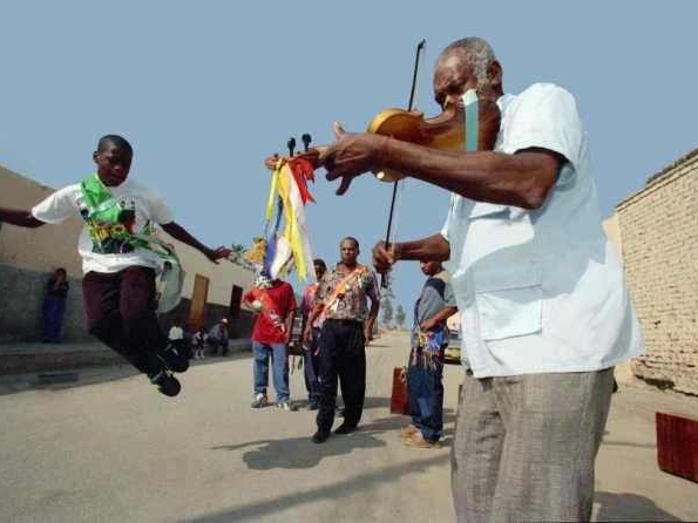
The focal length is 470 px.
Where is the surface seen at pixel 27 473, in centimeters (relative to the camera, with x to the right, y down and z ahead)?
(-206, 136, 303)

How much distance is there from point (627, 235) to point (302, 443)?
11.6 meters

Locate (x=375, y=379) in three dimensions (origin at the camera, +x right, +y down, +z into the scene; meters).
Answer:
(0.59, 2.58, 10.34)

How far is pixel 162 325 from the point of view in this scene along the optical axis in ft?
51.1

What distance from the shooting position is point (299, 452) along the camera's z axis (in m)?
4.05

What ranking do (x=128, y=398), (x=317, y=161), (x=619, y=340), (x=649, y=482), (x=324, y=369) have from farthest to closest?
1. (x=128, y=398)
2. (x=324, y=369)
3. (x=649, y=482)
4. (x=317, y=161)
5. (x=619, y=340)

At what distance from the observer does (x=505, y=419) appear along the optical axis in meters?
1.42

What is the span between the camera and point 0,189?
31.7 feet

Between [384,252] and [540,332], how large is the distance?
122 centimetres

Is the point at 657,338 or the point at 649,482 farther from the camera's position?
the point at 657,338

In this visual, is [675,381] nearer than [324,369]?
No

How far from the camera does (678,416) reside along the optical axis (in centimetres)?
402

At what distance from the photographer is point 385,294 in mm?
4804

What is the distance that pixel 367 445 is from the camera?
175 inches

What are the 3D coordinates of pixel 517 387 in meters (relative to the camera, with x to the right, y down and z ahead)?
(0.48, 0.36, 1.35)

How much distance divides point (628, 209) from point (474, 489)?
13.1 metres

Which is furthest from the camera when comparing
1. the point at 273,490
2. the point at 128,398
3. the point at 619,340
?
the point at 128,398

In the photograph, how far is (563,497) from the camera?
1.23m

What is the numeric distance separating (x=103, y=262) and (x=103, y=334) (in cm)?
50

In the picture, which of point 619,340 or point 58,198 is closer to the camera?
point 619,340

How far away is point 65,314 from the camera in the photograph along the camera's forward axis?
1084 cm

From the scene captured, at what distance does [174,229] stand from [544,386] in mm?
3197

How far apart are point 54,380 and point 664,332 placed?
1195 centimetres
